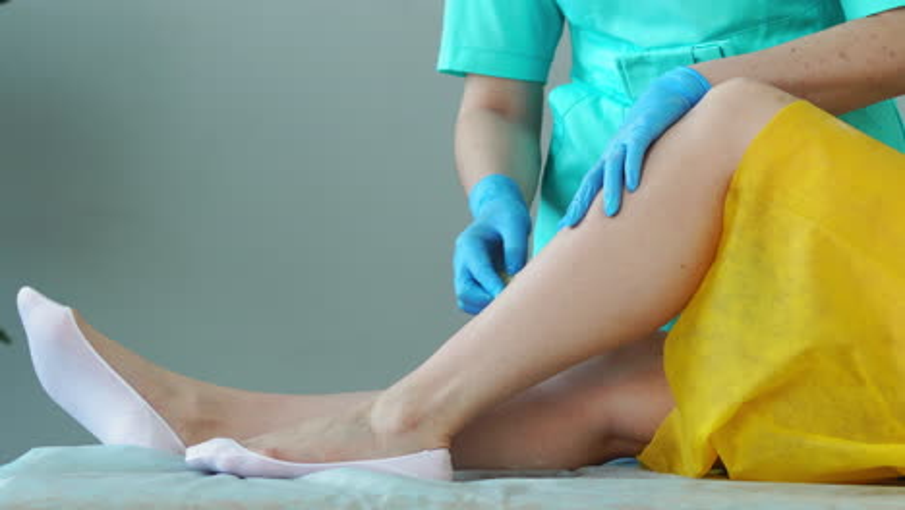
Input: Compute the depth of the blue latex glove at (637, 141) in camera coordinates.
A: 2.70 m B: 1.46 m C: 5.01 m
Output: B
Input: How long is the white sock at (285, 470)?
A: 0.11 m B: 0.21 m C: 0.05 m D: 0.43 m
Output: B
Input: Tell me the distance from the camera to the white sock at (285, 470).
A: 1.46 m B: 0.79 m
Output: A
